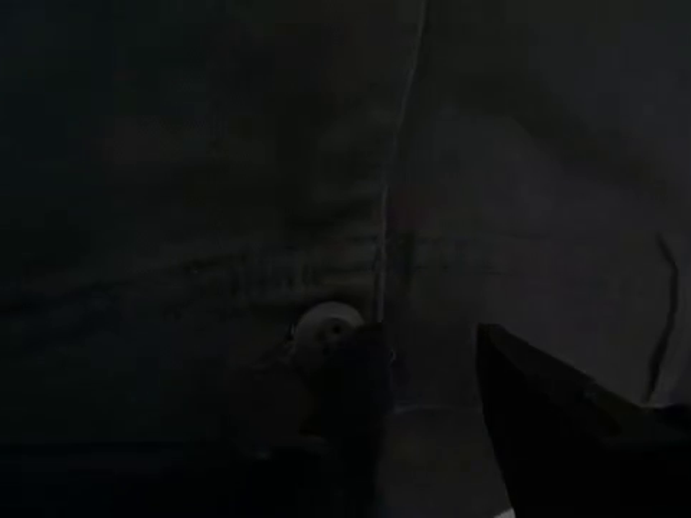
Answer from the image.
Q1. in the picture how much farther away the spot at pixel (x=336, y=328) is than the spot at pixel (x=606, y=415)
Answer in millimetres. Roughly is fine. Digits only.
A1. 51

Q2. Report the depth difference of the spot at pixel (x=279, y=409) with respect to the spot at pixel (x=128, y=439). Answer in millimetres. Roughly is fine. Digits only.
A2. -32

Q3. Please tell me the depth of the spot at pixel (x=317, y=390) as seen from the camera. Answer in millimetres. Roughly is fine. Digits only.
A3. 72

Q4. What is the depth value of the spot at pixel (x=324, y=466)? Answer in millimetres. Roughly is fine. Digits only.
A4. 54

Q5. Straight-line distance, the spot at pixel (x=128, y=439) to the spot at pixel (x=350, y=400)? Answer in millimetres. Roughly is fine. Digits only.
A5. 56

